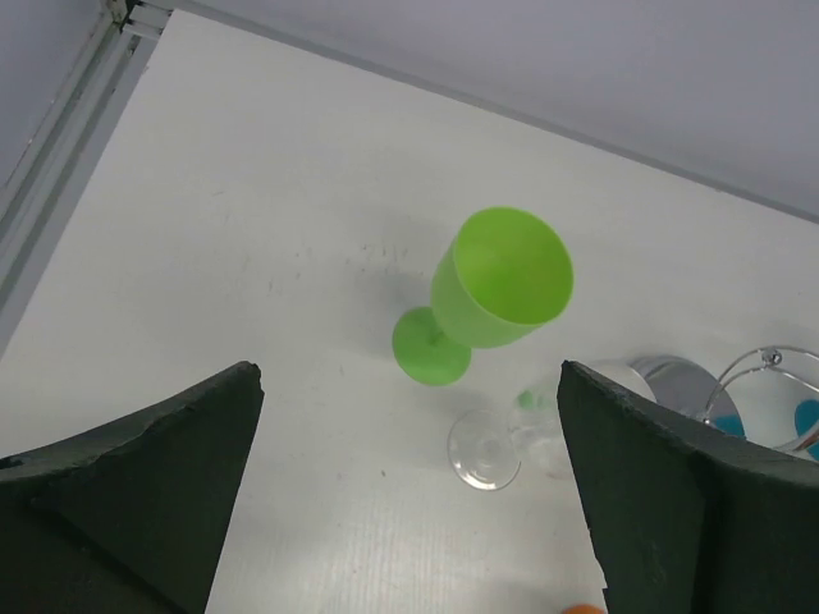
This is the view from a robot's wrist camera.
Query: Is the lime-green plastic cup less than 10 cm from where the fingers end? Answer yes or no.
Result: No.
